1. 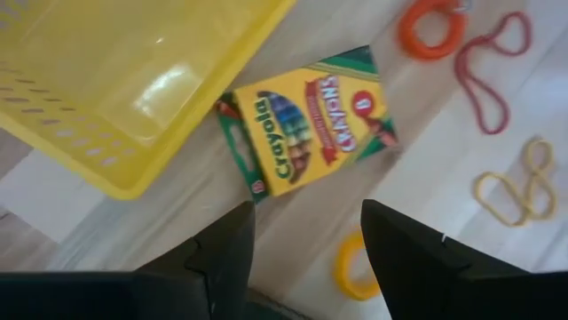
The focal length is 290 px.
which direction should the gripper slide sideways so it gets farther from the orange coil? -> left
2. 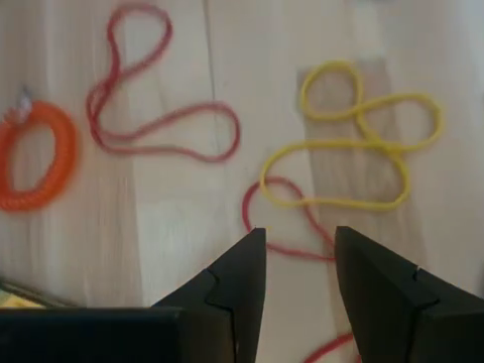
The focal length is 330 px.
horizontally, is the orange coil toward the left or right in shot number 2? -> left
